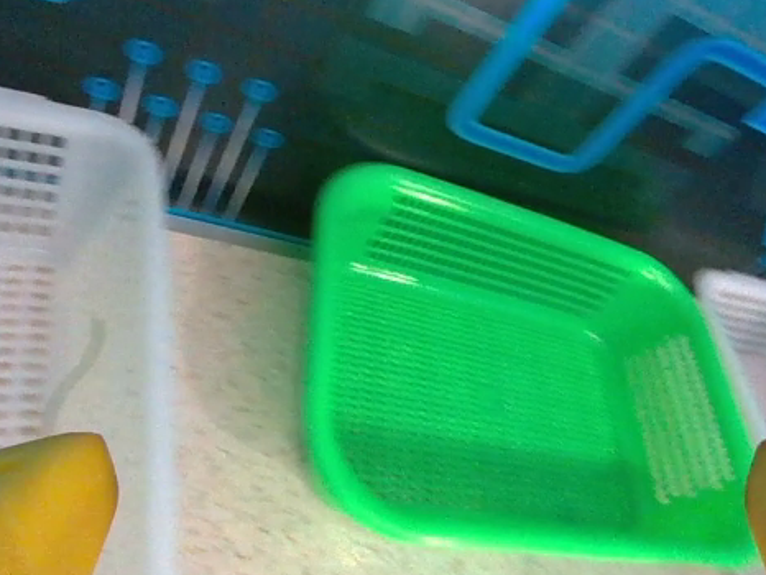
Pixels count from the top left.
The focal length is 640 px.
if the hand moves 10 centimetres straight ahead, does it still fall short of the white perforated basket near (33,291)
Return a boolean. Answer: true
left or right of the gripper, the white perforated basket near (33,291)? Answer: left
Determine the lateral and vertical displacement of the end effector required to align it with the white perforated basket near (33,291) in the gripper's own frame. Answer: 24.6 centimetres left, then 13.7 centimetres down
